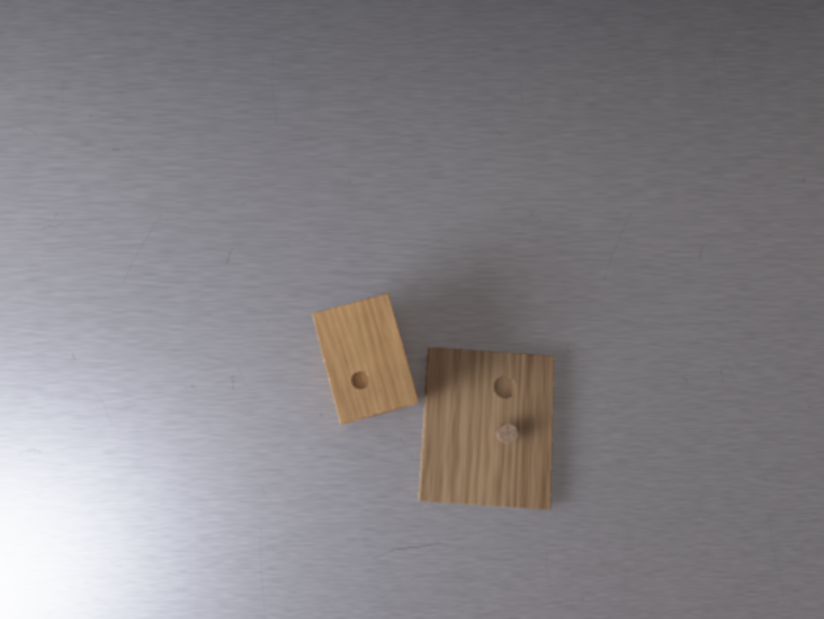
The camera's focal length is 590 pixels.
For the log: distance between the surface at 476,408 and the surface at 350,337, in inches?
4

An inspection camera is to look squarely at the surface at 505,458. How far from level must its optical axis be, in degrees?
90

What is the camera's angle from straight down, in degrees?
11

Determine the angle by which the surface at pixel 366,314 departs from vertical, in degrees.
90

